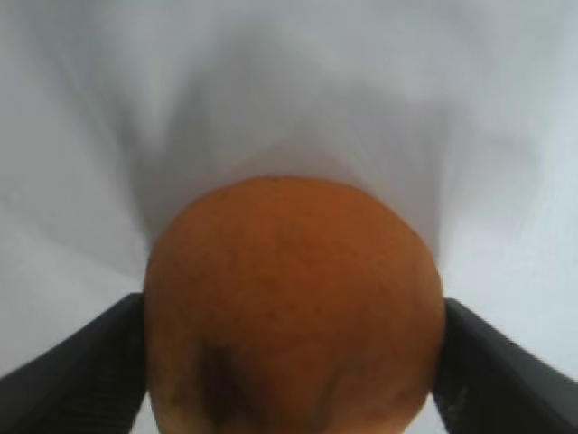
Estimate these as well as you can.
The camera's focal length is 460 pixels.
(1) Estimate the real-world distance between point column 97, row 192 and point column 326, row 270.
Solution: Approximately 0.081 m
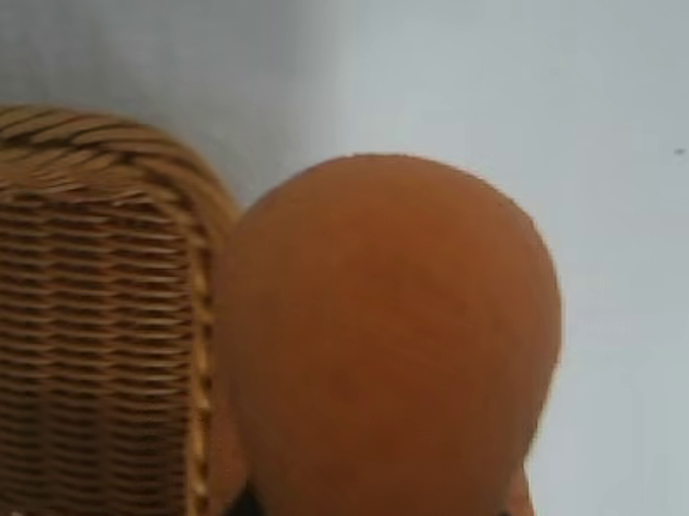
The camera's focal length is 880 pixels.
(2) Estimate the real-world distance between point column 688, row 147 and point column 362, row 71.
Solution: Approximately 0.106 m
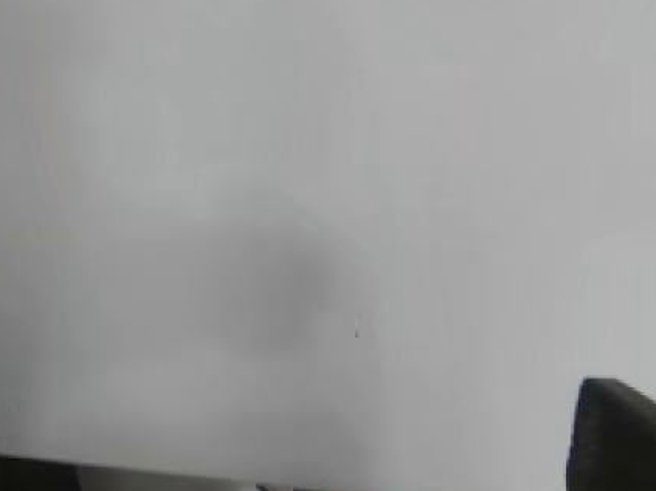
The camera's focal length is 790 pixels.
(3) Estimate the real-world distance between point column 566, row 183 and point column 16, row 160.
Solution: Approximately 0.187 m
